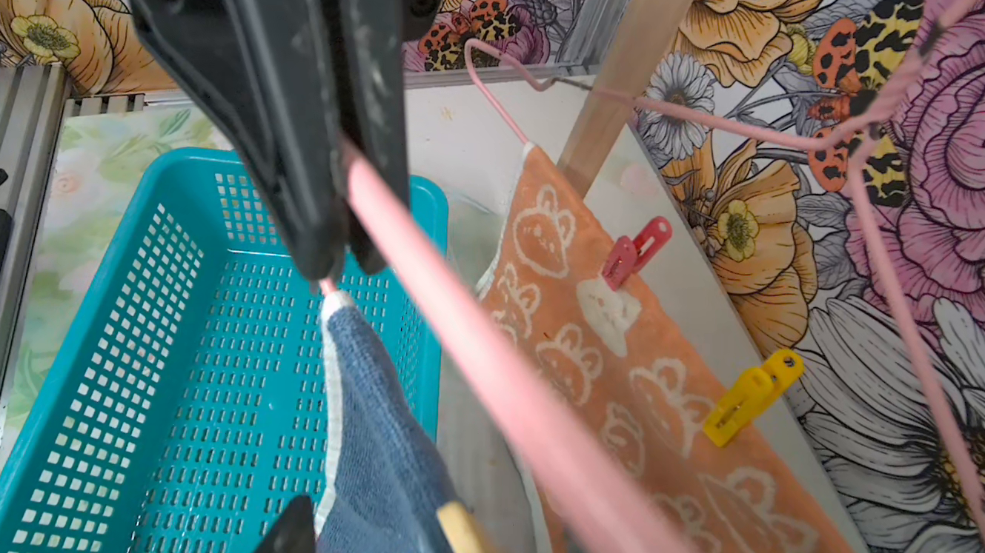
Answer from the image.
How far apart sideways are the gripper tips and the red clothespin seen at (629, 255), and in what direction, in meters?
right: 0.096 m
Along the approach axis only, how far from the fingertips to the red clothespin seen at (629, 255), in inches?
6.5 in
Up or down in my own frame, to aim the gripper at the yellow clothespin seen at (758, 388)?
down
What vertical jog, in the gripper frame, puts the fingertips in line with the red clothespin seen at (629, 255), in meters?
down: 0.040 m
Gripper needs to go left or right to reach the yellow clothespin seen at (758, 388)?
right
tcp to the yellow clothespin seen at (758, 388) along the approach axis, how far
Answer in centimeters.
9.9 cm
